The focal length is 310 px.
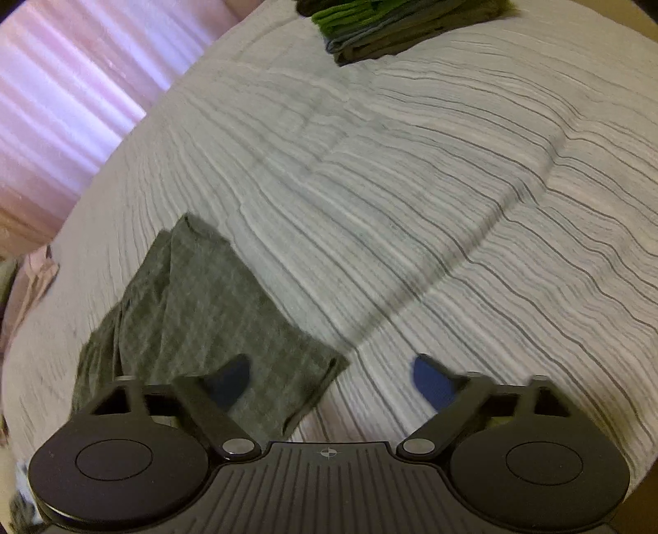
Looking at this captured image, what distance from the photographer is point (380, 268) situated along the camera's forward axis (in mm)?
223

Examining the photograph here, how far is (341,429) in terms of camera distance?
0.19 metres

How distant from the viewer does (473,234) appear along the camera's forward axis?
19.9 centimetres

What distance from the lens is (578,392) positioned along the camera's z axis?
128 mm

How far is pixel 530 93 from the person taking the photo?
211mm

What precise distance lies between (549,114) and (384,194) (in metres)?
0.18

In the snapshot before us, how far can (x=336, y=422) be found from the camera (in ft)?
0.64

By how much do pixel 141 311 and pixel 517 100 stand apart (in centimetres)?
48.9

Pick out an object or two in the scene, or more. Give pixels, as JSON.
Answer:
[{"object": "pink curtain", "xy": [61, 102]}]

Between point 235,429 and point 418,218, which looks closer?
point 235,429

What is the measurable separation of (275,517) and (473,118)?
0.30 meters

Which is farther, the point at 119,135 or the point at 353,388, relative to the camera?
the point at 119,135

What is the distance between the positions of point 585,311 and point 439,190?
143 millimetres

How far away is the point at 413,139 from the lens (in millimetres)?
258

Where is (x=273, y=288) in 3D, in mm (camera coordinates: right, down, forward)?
(-50, 6, 260)

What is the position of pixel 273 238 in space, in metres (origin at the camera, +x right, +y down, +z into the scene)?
(-0.055, -0.040, 0.284)

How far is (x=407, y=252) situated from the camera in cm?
21.7

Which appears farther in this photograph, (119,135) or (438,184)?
(119,135)
